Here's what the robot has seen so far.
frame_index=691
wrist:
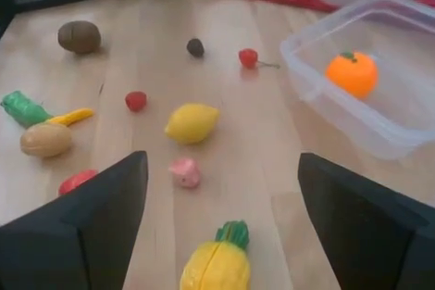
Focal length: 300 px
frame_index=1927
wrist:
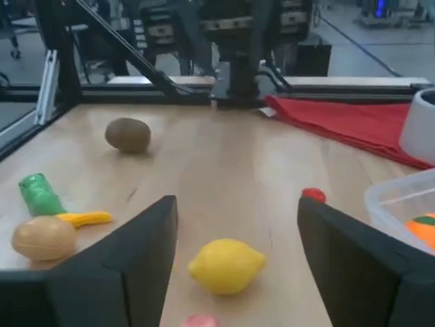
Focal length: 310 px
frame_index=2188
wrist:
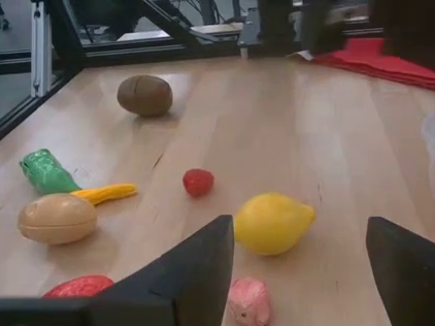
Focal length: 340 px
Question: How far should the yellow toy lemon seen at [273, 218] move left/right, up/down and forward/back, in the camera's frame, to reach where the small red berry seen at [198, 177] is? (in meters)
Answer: left: 0.066, up: 0.029, forward: 0.074

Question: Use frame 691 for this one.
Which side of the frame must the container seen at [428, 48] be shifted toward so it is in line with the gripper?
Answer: left

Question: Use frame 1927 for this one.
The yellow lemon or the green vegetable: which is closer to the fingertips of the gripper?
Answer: yellow lemon

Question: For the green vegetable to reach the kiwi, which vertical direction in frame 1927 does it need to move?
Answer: up

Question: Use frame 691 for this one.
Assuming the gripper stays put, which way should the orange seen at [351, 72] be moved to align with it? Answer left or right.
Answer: left

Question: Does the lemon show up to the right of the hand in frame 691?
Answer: No.

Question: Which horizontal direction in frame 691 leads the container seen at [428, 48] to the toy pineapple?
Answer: left

